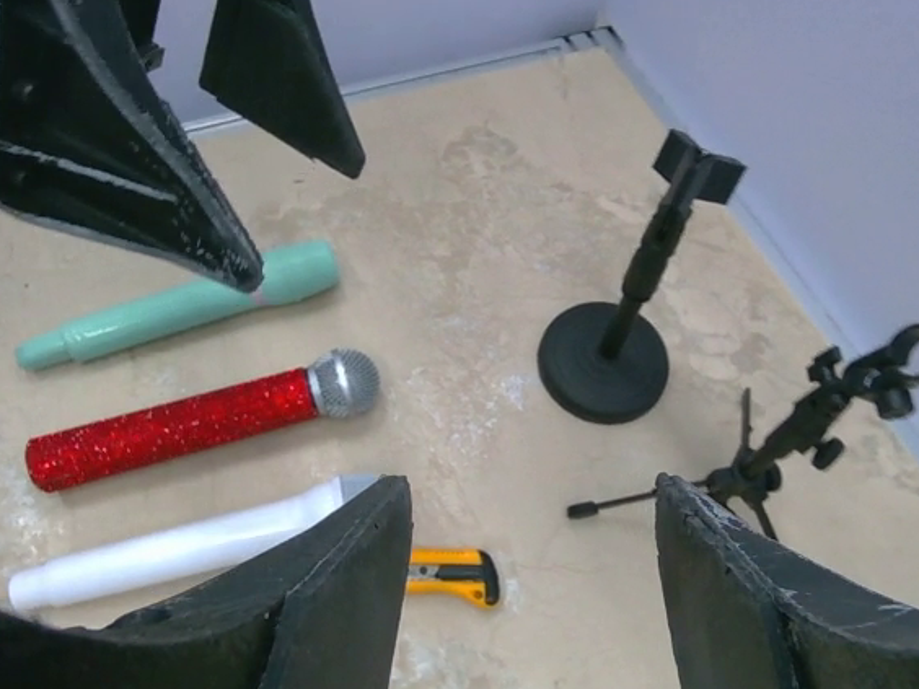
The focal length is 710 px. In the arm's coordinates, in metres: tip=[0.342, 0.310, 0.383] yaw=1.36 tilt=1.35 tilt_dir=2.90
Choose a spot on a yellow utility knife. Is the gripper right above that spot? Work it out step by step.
Yellow utility knife: pixel (455, 572)
Where the gripper would land: (451, 687)
Error right in the image ≈ -0.003 m
Error up in the image ≈ 0.070 m
Image right, in the arm's axes = (cos(yaw), sin(yaw)) = (cos(1.36), sin(1.36)) = (0.209, 0.978)
Image up, in the arm's axes = (-sin(yaw), cos(yaw)) = (-0.978, 0.209)
Move = error right × image right + error up × image up = -0.003 × (0.209, 0.978) + 0.070 × (-0.978, 0.209) = (-0.069, 0.012) m
Goal = tip + move = (0.342, 0.310) + (-0.069, 0.012) = (0.273, 0.322) m
Distance to move = √((-0.069)² + 0.012²) = 0.070 m
Lined up (within 0.02 m)? 0.070 ≥ 0.02, so no
